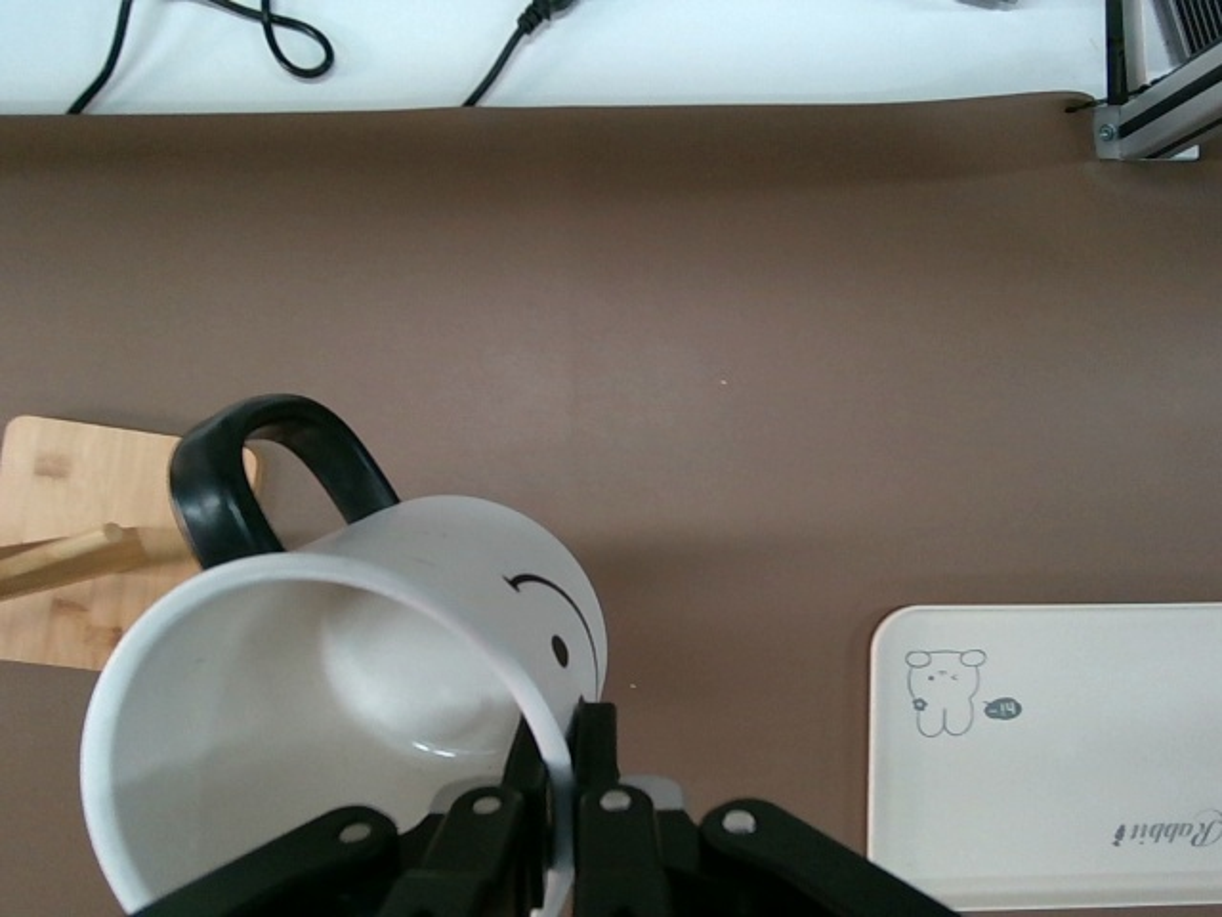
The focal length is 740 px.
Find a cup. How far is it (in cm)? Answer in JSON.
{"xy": [363, 667], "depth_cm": 22.2}
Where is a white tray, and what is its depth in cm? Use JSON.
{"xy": [1045, 736], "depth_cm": 53.4}
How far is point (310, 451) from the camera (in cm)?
17.8
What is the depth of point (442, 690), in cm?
22.2
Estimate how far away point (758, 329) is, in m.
0.520
